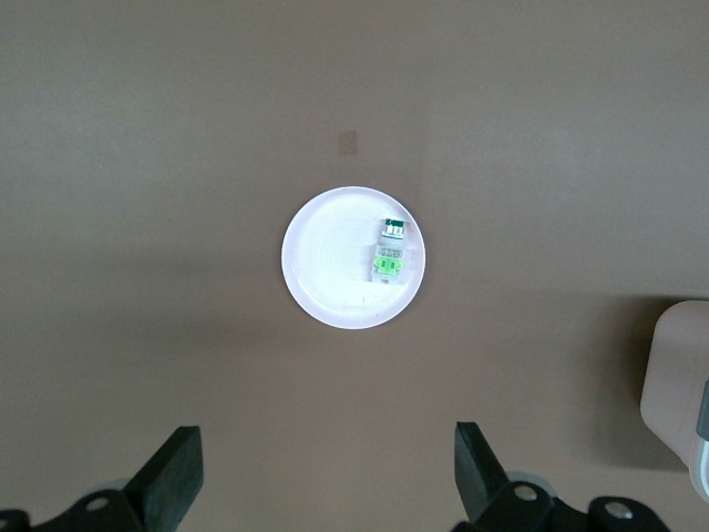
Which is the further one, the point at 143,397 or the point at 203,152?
the point at 143,397

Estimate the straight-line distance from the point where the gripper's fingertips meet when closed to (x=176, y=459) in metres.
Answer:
0.057

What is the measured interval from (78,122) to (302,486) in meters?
0.576

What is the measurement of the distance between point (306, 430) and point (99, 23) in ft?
1.931

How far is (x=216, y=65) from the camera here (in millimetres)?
530

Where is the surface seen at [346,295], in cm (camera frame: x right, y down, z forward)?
(-1.6, 3.3, 57.4)

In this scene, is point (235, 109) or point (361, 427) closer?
point (235, 109)

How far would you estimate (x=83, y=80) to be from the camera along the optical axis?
1.745 feet

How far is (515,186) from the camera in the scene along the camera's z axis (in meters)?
0.556

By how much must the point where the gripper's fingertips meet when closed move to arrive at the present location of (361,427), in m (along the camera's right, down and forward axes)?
(0.016, 0.159, 0.441)

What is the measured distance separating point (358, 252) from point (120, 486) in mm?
483

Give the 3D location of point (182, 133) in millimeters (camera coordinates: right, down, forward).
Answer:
(-223, -174, 542)

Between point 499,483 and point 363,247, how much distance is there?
46.1 centimetres

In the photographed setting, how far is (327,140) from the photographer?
545mm

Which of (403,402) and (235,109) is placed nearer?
(235,109)

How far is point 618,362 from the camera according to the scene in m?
0.594

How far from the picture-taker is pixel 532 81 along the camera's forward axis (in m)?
0.535

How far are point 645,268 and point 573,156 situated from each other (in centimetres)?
18.2

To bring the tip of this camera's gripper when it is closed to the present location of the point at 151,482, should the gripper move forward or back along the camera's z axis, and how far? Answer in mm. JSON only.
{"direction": "back", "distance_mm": 49}

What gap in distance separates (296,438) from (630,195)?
560 millimetres

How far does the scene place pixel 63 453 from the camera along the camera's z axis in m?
0.609

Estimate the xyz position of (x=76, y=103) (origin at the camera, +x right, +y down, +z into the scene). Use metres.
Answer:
(-0.354, -0.211, 0.536)

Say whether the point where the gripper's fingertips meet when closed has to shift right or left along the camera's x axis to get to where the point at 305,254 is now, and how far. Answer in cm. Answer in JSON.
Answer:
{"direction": "left", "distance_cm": 5.9}

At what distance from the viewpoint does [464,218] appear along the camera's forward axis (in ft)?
1.842

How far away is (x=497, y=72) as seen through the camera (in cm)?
53.4
